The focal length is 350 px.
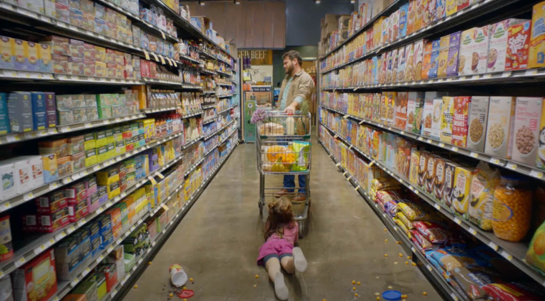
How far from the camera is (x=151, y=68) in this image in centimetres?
359

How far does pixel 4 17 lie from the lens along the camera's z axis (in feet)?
6.23

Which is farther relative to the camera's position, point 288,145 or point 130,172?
point 288,145

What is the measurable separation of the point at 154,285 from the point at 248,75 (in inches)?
369

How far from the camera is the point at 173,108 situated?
167 inches

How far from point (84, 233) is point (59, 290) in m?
0.40

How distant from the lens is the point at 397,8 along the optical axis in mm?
4401

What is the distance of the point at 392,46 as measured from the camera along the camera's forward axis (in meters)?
4.32

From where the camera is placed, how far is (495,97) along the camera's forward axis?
222 cm

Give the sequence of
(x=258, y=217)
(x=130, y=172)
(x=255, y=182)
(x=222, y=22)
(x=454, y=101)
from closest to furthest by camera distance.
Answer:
(x=454, y=101) → (x=130, y=172) → (x=258, y=217) → (x=255, y=182) → (x=222, y=22)

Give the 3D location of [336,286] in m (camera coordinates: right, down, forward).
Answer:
(0.54, 1.14, 2.95)

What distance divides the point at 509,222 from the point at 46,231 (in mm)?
2818

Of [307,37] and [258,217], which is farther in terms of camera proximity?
[307,37]

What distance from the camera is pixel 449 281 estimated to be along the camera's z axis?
8.71 feet

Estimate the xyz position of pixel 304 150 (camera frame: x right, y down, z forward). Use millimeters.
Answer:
(363, 2, 3910)

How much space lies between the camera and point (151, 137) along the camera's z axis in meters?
3.57

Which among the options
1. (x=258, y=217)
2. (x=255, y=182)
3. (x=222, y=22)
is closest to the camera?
(x=258, y=217)

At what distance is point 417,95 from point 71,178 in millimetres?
3017

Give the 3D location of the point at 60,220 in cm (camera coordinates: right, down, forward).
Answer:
(-134, 44, 221)

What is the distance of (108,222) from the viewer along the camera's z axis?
2730mm

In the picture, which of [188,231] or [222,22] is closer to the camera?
[188,231]

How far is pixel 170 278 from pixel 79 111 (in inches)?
63.7

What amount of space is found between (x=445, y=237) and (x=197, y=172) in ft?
11.7
